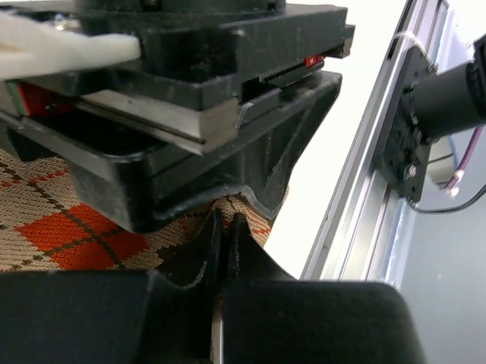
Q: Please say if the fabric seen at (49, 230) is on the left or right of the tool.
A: left
